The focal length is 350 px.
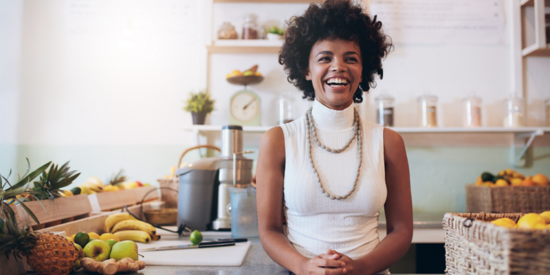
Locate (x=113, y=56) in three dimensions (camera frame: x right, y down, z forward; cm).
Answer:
(-101, -51, 219)

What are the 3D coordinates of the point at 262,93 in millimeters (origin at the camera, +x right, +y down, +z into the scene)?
(-73, -270, 2117)

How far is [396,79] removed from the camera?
212 centimetres

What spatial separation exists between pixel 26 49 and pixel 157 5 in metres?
0.85

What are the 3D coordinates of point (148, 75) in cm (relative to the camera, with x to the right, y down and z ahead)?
(-79, -39, 217)

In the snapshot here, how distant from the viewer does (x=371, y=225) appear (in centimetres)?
87

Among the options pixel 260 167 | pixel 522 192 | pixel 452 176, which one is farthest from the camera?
pixel 452 176

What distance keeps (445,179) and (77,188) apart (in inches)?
75.8

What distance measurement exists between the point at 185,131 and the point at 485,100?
1.83 meters

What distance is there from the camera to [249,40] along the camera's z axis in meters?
1.97

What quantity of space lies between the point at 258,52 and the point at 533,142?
1.74m

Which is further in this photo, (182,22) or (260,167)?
(182,22)

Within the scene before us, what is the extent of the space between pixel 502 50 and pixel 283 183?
193cm

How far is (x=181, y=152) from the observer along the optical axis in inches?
84.0

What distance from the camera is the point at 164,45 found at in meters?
2.18

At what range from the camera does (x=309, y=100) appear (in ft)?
3.66

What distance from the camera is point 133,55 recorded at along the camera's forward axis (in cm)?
218

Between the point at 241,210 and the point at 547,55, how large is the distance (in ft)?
6.77

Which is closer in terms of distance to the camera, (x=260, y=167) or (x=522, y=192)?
(x=260, y=167)

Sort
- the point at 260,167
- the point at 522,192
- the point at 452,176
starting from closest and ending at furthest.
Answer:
1. the point at 260,167
2. the point at 522,192
3. the point at 452,176

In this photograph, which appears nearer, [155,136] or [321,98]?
[321,98]

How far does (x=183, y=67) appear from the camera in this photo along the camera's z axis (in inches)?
85.3

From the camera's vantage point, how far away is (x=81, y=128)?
215 centimetres
